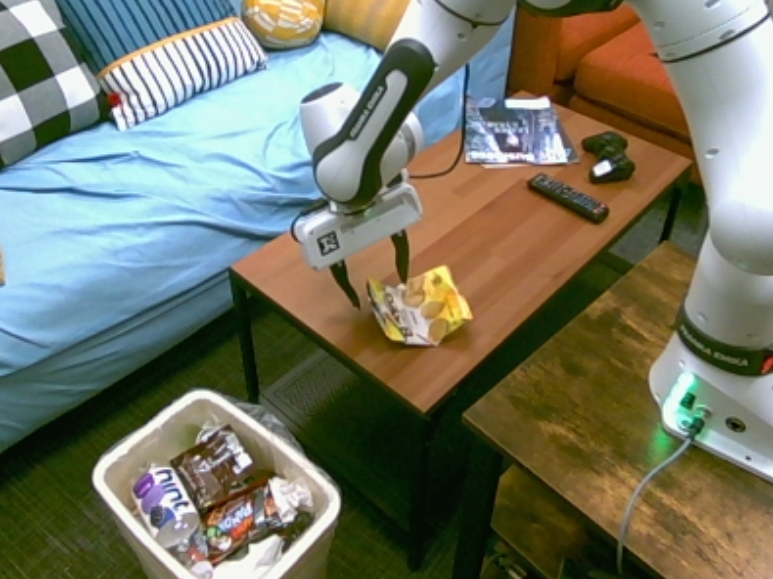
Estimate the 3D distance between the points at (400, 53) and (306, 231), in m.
0.350
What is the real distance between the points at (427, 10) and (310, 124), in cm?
27.5
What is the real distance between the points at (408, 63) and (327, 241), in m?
0.360
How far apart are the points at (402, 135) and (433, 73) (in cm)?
15.8
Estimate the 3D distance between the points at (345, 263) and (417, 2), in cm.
44.7
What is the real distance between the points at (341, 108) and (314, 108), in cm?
3.8
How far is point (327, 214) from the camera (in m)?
1.153
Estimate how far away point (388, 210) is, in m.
1.193
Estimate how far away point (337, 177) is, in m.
0.989
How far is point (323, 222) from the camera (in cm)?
114.3
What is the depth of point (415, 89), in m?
0.908
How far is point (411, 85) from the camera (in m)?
0.907
